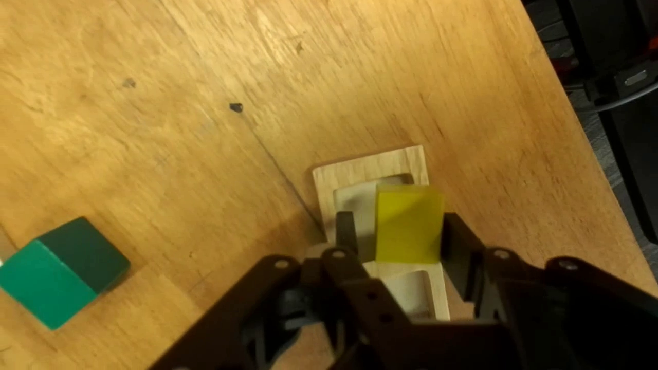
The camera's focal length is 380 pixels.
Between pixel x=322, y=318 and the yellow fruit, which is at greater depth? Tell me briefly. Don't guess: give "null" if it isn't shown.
null
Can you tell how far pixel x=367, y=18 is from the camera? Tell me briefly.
It's about 175mm away.
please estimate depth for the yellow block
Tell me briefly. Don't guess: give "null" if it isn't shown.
159mm from the camera.
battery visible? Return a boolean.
false
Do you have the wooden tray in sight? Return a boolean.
true
